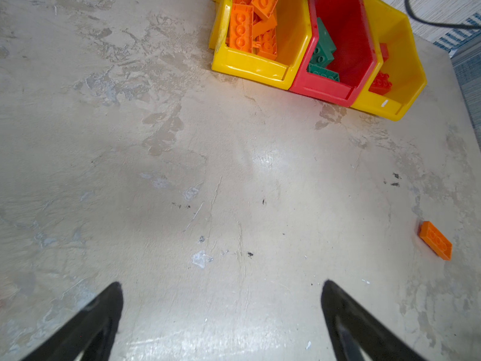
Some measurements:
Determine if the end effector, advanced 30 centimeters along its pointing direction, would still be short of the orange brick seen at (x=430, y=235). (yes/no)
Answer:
No
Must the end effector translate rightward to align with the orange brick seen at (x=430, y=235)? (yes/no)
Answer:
Yes
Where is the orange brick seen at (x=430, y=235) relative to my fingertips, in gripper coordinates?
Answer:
Right: 36.7 centimeters / down: 15.9 centimeters / forward: 20.4 centimeters
